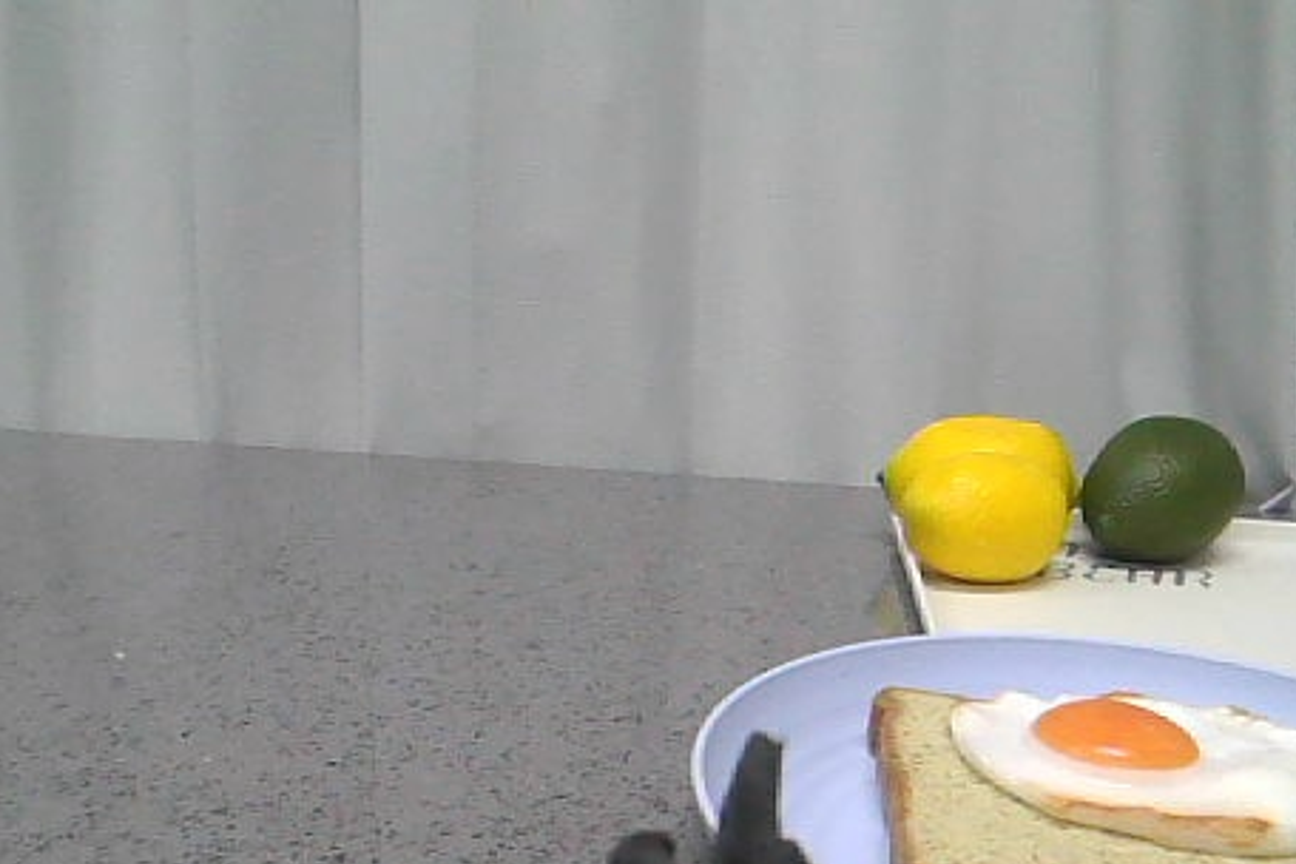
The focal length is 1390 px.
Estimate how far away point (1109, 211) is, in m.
0.741
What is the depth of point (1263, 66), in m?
0.705
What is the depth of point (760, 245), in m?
0.748
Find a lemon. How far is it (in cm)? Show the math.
Pixel: (984, 513)
Edges: (902, 515), (1070, 515)
Span in pixels = 1070 − 902 = 168 px
True span ≈ 7.1 cm
Depth = focal length × true span ÷ span in pixels = 1390 × 7.1 ÷ 168 = 58.7 cm
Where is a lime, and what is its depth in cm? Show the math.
Pixel: (1166, 484)
Edges: (1081, 488), (1243, 488)
Span in pixels = 1243 − 1081 = 162 px
True span ≈ 7.1 cm
Depth = focal length × true span ÷ span in pixels = 1390 × 7.1 ÷ 162 = 60.9 cm
